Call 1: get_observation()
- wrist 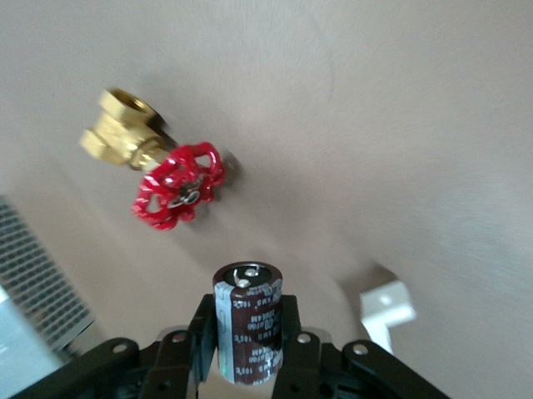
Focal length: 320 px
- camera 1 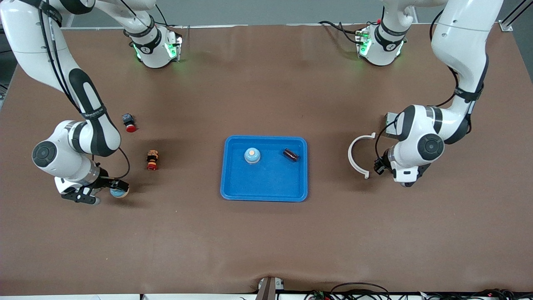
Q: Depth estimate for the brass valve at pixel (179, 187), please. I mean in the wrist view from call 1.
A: 150 mm
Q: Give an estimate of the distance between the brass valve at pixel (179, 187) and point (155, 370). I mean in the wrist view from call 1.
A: 80 mm
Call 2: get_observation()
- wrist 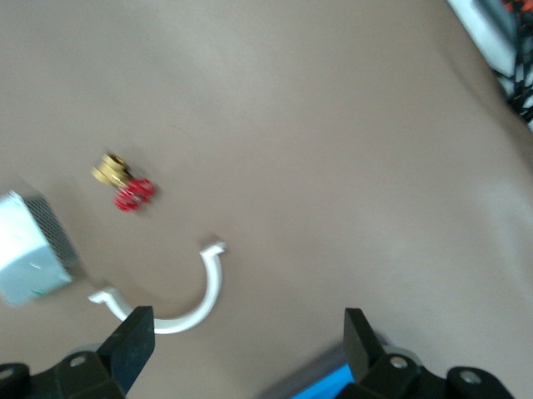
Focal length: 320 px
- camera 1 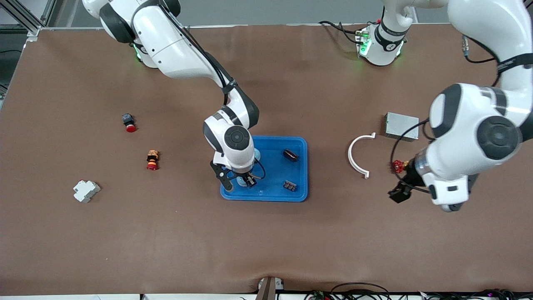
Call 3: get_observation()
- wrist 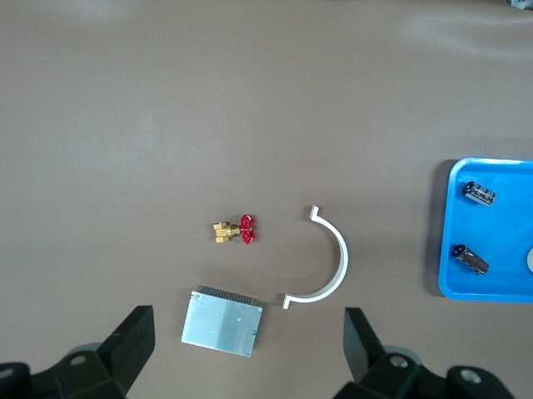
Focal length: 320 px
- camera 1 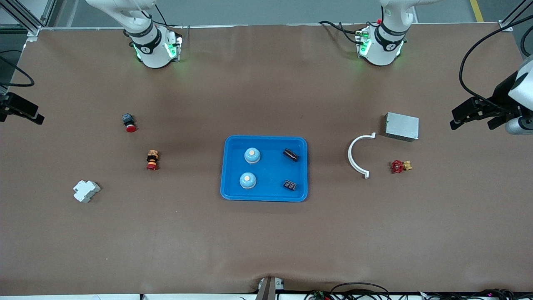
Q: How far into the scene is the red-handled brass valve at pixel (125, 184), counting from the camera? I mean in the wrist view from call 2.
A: 413 mm
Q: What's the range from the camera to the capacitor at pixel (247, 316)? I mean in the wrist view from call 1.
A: 130 mm
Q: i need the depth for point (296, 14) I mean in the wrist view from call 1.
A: 156 mm
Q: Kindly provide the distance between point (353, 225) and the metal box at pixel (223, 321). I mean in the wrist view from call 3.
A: 299 mm
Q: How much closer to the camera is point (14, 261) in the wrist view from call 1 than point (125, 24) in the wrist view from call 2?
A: 198 mm
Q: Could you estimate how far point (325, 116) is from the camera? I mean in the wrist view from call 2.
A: 414 mm
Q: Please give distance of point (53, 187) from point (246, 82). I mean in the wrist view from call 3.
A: 403 mm
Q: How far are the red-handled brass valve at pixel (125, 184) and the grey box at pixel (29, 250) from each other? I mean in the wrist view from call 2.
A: 155 mm
